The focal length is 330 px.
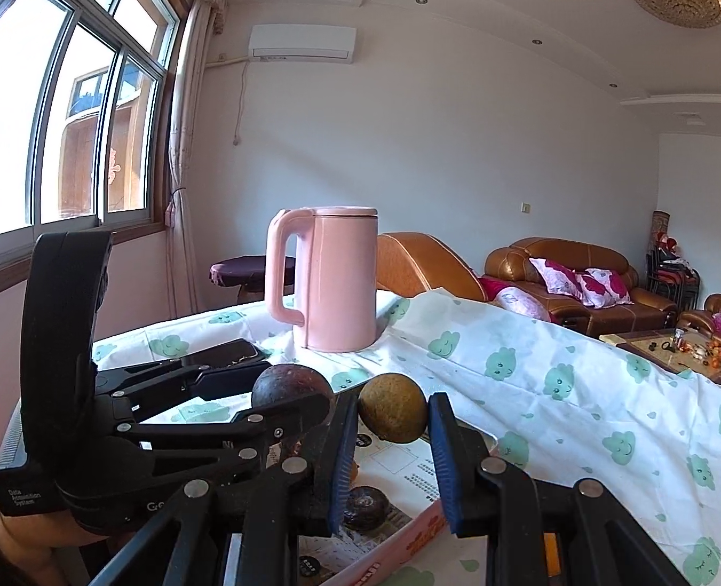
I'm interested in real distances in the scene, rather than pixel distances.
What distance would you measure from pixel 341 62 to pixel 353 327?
2.48 metres

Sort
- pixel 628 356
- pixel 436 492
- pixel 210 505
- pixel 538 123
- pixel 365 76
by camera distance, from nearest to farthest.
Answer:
pixel 210 505 → pixel 436 492 → pixel 628 356 → pixel 365 76 → pixel 538 123

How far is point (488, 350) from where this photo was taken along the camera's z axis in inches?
17.96

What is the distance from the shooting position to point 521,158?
259.3 centimetres

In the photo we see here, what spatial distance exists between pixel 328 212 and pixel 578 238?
3.42 metres

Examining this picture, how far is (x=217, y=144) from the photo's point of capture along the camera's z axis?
213.5 cm

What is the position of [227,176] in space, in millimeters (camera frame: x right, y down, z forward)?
(-1011, -883, 2216)

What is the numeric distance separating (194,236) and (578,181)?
3.64m

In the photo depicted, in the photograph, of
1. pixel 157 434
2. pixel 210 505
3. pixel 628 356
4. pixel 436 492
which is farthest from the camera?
pixel 628 356

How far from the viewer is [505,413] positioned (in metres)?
0.34

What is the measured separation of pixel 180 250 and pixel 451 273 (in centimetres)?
167.7

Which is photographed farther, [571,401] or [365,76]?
[365,76]

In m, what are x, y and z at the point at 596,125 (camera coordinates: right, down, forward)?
(2.570, -1.978, 2.618)

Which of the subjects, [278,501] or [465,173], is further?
[465,173]

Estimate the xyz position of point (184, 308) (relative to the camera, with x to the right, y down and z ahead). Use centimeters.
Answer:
(-119.1, 8.5, 199.1)

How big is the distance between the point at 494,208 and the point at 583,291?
105.8 cm

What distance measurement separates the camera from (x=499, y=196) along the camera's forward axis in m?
2.65

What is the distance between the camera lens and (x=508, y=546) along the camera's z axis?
0.144ft

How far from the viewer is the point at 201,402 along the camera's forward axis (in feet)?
1.09

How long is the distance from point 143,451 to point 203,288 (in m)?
2.44

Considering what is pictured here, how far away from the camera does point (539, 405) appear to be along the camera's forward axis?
0.34 metres

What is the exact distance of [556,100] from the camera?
248.7 cm

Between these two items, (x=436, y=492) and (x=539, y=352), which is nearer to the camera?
(x=436, y=492)
